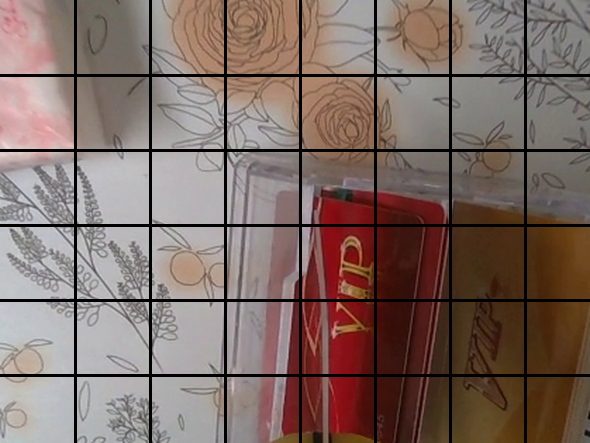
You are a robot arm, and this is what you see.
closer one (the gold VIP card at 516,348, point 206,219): the gold VIP card at 516,348
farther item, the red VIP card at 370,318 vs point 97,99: point 97,99
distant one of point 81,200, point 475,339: point 81,200
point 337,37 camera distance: 6.7 inches
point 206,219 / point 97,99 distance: 1.9 inches
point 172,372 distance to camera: 7.2 inches
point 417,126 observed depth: 7.0 inches
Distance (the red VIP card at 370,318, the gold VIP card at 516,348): 1.4 inches
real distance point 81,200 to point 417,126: 4.3 inches
